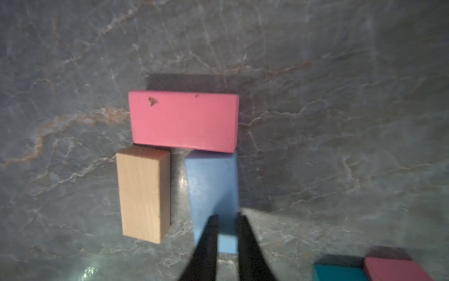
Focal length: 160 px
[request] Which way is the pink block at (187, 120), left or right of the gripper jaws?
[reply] left
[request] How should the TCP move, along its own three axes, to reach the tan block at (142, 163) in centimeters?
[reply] 5.1 left / 3.1 up / 1.7 forward
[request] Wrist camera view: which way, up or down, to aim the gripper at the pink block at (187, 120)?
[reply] up
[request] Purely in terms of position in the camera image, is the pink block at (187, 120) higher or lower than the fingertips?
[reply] higher
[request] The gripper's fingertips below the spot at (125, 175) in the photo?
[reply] yes
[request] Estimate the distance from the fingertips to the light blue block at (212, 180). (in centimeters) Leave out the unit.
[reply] 3.1
